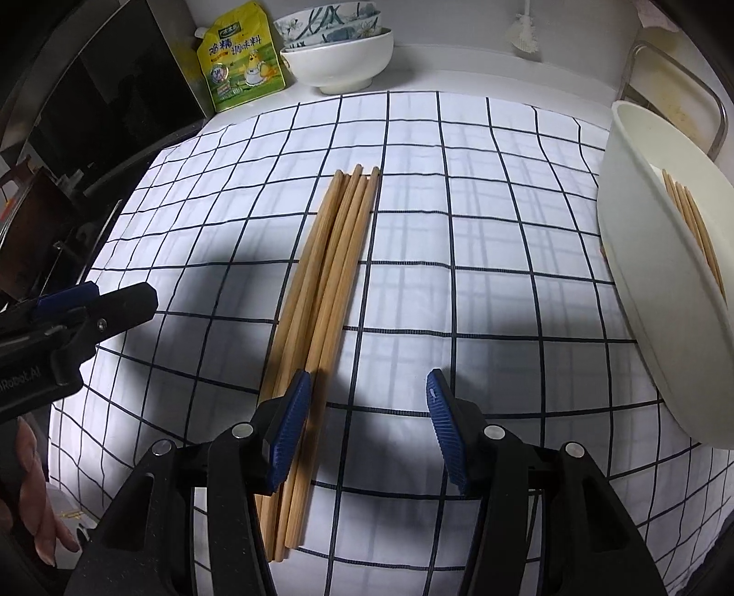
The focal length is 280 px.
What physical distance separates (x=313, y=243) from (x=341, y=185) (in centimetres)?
5.3

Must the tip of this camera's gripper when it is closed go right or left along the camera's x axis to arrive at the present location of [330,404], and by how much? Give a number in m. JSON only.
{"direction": "left", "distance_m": 0.019}

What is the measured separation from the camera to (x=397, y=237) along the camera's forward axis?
0.16m

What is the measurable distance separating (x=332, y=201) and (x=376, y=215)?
31 millimetres

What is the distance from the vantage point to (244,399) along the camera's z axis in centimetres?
13.3

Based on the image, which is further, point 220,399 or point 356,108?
point 356,108

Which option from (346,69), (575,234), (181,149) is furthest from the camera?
(181,149)

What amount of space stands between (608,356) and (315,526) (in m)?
0.18

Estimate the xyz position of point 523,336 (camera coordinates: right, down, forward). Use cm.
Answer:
(7.8, 1.2, 12.8)

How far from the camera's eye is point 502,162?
18.0 cm

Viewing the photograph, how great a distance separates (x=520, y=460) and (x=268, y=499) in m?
0.11

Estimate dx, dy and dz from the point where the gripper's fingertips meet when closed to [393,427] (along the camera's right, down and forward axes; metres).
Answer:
(0.010, 0.015, -0.010)

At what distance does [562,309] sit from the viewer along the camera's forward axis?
0.13 m

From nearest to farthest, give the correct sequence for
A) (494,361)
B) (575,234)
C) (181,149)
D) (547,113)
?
(494,361) < (575,234) < (547,113) < (181,149)

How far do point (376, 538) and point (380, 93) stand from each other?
33.5 cm

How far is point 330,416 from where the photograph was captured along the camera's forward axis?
0.410 ft

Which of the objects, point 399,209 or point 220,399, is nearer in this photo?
point 220,399

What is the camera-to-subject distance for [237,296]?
0.524 feet

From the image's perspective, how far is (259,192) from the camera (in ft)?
0.65

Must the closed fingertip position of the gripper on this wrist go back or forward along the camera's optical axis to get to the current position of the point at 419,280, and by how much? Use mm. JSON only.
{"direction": "forward", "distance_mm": 19}

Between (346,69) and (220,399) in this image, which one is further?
(346,69)

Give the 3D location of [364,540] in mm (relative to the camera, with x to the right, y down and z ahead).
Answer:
(-2, 104, 98)

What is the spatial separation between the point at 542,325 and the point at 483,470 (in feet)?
0.31

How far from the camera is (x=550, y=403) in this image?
4.41 inches

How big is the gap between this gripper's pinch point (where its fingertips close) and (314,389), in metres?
0.03

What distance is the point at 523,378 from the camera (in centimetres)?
12.0

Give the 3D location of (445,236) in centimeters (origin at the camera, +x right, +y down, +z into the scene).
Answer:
(4.5, -4.5, 15.7)
